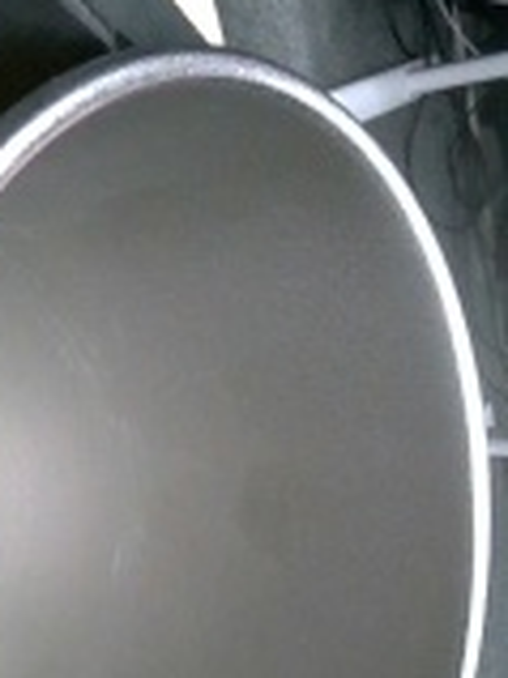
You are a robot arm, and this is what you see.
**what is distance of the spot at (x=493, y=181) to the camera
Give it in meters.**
About 2.0 metres from the camera.

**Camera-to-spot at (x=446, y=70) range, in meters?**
Estimated at 1.7 metres.

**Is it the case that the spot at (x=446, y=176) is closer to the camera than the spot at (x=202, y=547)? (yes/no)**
no

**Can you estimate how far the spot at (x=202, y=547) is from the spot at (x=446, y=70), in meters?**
Just about 1.7 metres.

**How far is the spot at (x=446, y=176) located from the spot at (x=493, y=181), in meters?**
0.2 metres or so.

